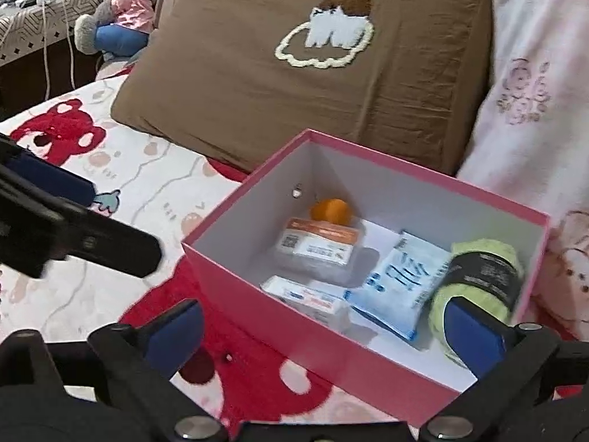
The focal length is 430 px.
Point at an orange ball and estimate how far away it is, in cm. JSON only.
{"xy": [332, 210], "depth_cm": 48.9}
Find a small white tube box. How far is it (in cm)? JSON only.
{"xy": [310, 298], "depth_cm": 39.6}
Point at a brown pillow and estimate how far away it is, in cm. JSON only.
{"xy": [324, 51], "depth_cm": 50.6}
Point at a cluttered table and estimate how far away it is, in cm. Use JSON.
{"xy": [19, 4], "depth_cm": 103.7}
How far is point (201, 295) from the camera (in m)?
0.450
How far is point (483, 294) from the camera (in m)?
0.354
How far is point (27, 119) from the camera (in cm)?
74.3
